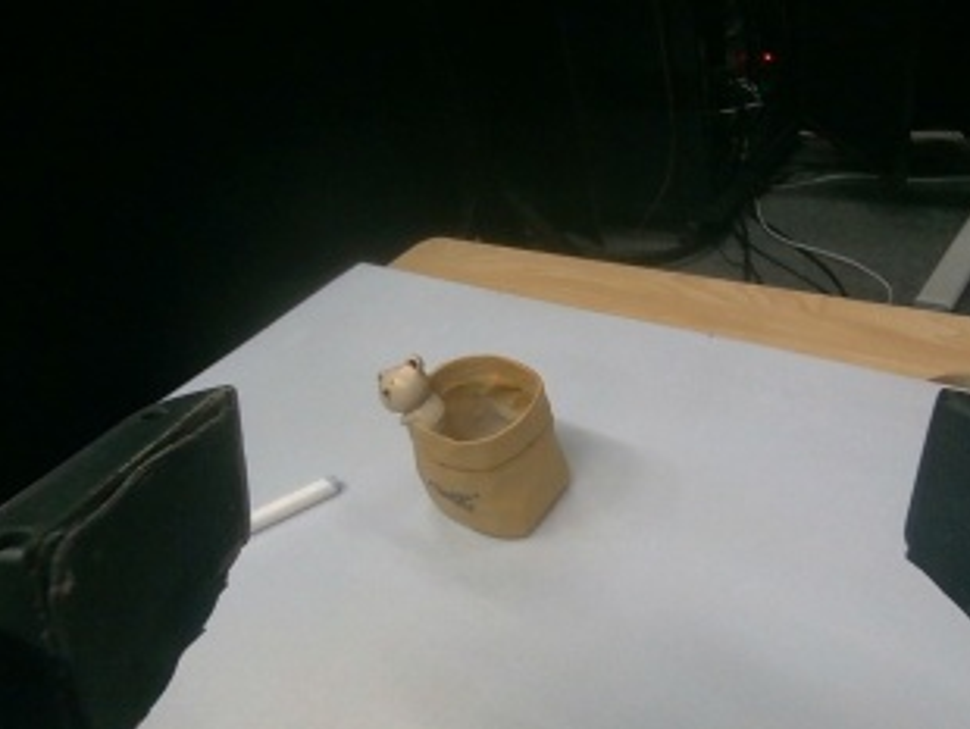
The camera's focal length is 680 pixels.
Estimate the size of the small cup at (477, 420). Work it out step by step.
Real size ≈ 10.5 cm
Edge pixels: (448, 360), (531, 532)
Apparent size = √((531 − 448)² + (532 − 360)²) = 191 px
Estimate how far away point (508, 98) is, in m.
1.571
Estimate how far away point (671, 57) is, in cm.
142.2
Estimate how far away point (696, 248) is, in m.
1.781
